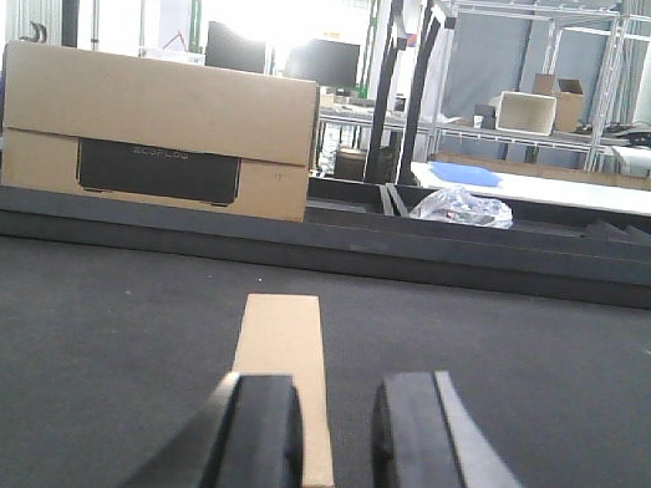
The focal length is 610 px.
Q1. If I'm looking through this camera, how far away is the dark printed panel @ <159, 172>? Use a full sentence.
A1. From where the picture was taken, the dark printed panel @ <159, 172> is about 38.6 inches away.

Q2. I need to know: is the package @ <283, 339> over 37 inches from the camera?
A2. no

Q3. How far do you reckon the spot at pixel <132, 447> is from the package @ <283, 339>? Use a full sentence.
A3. Going straight from the spot at pixel <132, 447> to the package @ <283, 339> covers 8.3 inches.

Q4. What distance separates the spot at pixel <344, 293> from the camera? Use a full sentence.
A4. The spot at pixel <344, 293> lies at roughly 36.3 inches from the camera.

